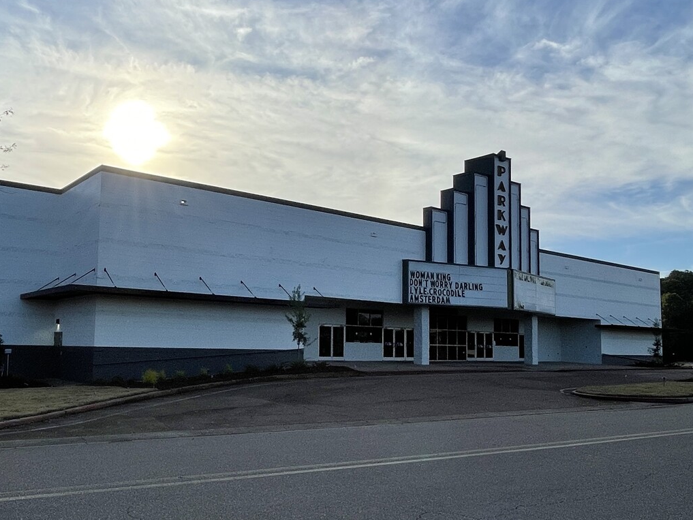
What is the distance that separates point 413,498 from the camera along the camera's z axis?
7032 mm

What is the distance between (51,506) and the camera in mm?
6315

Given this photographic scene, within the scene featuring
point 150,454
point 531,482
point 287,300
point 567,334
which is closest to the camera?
point 531,482

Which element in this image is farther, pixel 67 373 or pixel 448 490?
pixel 67 373

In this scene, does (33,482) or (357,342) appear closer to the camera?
(33,482)

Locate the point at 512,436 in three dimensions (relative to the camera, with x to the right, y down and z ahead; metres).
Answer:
(2.91, 3.18, 12.34)

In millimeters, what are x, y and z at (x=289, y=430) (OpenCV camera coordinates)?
(-1142, 3322, 12957)

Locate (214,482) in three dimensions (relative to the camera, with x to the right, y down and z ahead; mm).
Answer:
(-1528, 2564, 7554)

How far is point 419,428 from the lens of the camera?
44.8ft

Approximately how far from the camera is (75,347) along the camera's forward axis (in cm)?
2539

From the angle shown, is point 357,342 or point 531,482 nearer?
point 531,482

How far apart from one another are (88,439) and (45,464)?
2823 mm

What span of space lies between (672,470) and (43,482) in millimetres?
7837

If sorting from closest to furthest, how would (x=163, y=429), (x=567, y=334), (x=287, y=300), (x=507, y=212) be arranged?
1. (x=163, y=429)
2. (x=287, y=300)
3. (x=507, y=212)
4. (x=567, y=334)

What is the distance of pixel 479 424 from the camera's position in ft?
47.2

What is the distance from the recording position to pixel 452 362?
39799 millimetres

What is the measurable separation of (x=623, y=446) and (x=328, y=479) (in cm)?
556

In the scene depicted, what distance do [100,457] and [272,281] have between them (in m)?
21.2

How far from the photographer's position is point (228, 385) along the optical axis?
75.0 ft

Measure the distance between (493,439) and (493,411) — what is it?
5.75 meters

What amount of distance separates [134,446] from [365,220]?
25068 millimetres

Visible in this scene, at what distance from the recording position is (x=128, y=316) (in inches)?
997

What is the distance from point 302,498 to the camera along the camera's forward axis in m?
6.88
